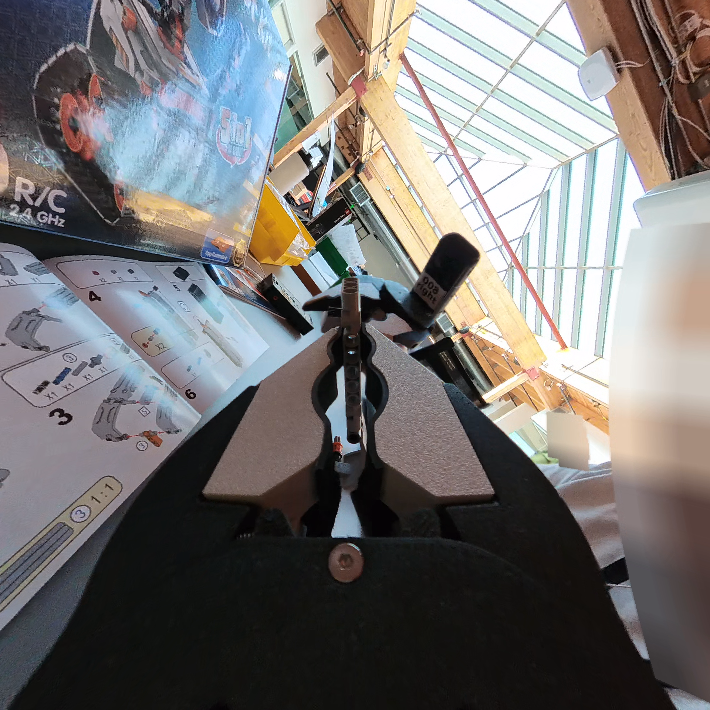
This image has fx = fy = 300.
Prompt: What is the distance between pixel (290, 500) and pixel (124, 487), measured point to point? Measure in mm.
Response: approx. 105 millimetres

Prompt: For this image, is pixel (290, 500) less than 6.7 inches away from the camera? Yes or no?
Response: yes

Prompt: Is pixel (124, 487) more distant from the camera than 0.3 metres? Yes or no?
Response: no

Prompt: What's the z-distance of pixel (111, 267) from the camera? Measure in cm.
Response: approx. 21 centimetres

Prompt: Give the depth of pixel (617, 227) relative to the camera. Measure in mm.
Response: approx. 4856 millimetres

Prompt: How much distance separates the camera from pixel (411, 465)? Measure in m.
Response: approx. 0.07 metres

